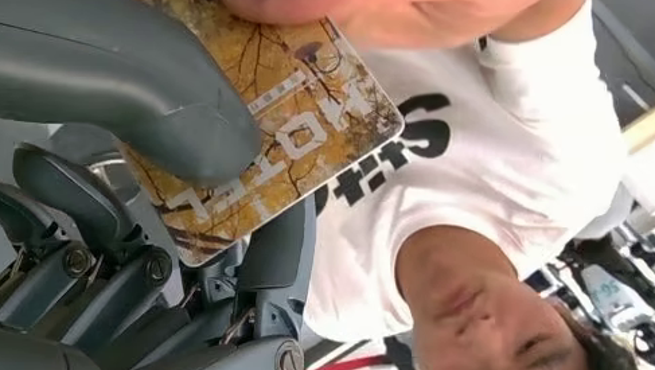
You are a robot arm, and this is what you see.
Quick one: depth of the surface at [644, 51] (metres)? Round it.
2.5
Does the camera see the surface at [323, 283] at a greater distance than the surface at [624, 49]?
No
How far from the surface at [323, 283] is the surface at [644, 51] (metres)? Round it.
2.2
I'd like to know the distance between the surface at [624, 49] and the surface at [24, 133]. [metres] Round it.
2.3
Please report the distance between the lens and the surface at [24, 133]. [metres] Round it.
1.4
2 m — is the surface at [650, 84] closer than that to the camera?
No
